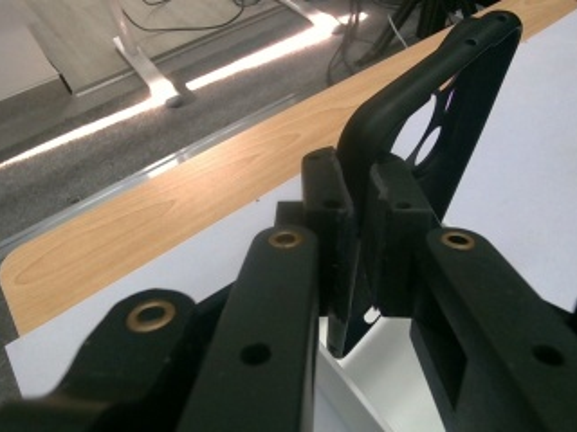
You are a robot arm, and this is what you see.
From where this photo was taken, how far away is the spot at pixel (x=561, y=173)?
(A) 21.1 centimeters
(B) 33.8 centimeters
B
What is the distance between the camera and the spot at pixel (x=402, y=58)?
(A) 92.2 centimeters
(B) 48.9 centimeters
B
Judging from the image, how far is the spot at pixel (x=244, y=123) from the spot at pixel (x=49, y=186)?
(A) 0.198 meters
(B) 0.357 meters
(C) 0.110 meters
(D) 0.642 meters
D
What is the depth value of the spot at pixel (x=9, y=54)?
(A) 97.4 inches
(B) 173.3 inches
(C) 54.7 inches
C
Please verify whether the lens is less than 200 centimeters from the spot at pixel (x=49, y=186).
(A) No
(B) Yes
B
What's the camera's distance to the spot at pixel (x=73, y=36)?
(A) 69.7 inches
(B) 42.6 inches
A
